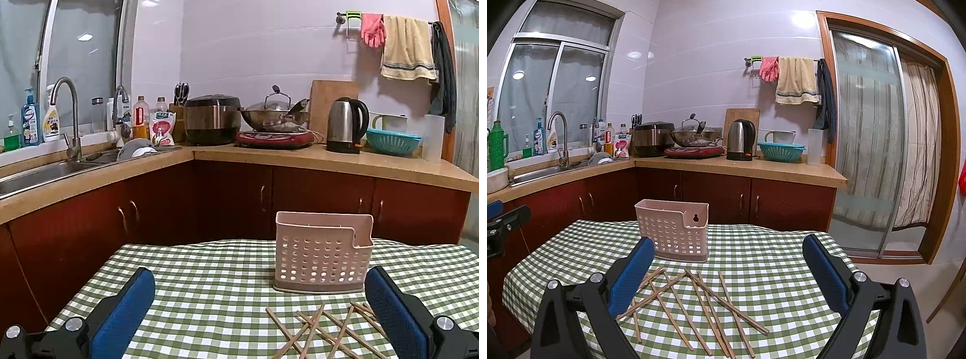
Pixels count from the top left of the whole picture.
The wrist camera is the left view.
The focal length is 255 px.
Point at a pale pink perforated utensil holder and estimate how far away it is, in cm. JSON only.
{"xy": [322, 254], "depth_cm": 43.8}
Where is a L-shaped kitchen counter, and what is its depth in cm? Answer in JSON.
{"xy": [343, 164], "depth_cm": 80.3}
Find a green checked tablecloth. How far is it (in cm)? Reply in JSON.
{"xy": [194, 329], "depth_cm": 37.0}
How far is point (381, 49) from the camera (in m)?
1.066
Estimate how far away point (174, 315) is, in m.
0.397
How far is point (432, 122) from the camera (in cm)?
90.6
